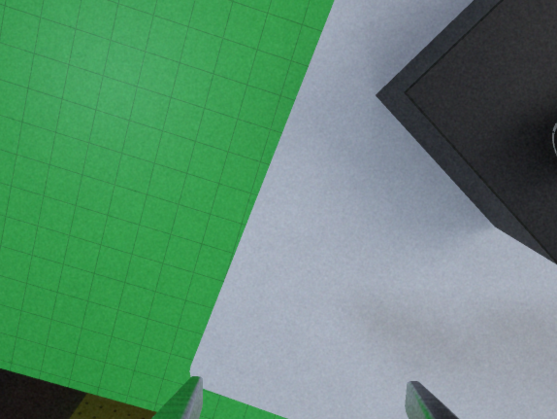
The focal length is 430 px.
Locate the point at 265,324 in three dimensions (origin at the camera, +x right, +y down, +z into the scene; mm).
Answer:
(-8, 74, 281)

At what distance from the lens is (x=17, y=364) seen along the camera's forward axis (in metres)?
0.29

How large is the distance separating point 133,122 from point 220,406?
0.20 metres

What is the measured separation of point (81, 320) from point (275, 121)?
18.1cm

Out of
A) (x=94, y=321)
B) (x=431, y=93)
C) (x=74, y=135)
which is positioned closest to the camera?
(x=431, y=93)

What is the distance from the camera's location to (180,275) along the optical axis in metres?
0.28

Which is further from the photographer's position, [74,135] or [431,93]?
[74,135]

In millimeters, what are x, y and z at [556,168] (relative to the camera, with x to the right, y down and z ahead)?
(122, -18, 186)

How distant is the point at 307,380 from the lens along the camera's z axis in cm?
29.0

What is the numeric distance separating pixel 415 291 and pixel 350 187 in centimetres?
8.0

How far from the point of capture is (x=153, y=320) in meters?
0.28

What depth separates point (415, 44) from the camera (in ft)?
0.78

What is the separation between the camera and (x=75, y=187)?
26.3 centimetres

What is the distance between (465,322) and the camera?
10.87 inches

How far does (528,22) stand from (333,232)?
0.480 feet

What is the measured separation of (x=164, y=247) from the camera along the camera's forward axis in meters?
0.27

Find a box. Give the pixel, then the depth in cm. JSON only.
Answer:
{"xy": [510, 102], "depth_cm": 18.0}

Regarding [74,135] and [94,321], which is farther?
[94,321]
